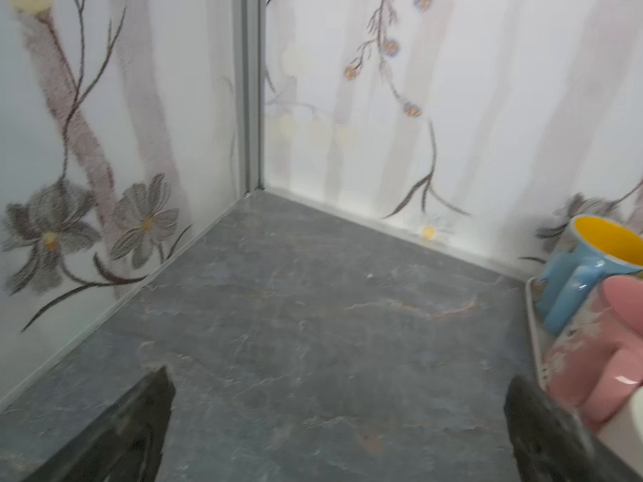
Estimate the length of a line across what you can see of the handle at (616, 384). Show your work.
True size: about 6.1 cm
Endpoints: (592, 421), (635, 355)
Size in pixels = sqrt((635 - 592)^2 + (421 - 355)^2) = 79 px
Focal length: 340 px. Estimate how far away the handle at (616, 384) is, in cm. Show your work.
Distance from the camera = focal length * true size / size in pixels = 340 * 6.1 / 79 = 26.3 cm
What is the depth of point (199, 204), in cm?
50.5
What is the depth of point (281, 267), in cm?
42.9
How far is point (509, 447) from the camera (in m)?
0.29
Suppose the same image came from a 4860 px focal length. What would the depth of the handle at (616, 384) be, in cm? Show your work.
Distance from the camera = focal length * true size / size in pixels = 4860 * 6.1 / 79 = 375.3 cm
